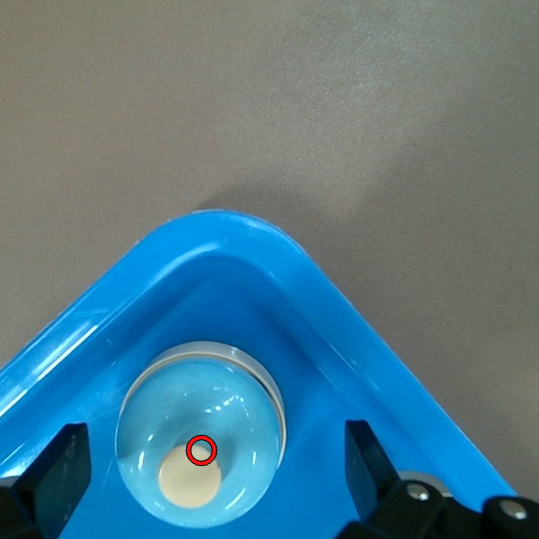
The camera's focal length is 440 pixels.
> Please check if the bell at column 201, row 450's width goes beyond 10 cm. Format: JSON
{"answer": false}
